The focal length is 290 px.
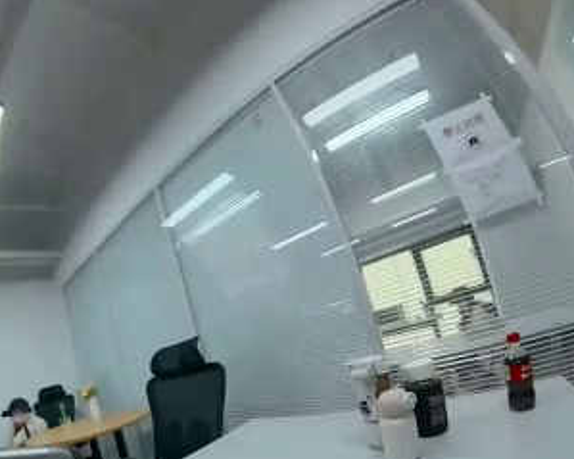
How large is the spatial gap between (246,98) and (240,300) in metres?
1.221

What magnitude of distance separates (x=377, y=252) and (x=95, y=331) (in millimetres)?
2685

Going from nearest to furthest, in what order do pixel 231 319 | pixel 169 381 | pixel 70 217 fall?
pixel 169 381 → pixel 231 319 → pixel 70 217

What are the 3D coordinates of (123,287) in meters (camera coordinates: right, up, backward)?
(-1.383, -0.437, -2.216)

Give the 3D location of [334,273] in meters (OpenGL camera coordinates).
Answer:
(0.234, -0.204, -1.471)

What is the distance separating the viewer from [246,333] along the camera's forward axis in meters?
1.618

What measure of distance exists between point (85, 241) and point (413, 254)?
9.615ft

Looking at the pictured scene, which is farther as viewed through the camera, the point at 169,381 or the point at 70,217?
the point at 70,217

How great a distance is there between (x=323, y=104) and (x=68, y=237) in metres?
3.021

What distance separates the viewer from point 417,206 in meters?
1.369

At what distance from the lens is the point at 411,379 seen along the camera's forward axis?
580 millimetres

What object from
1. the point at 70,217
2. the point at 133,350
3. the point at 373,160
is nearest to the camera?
the point at 373,160

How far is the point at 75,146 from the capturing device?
2651mm

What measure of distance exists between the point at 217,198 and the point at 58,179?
7.843 ft

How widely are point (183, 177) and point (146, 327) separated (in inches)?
47.01

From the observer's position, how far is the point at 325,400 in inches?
53.17

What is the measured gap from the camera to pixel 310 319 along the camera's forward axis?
4.843 ft

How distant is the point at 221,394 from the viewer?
110.5 cm

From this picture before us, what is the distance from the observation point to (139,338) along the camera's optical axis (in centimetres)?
203.8

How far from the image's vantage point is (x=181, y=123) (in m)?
2.130

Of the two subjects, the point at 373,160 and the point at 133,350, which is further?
the point at 133,350

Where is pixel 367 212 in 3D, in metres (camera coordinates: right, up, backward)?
(0.371, 0.086, -1.464)
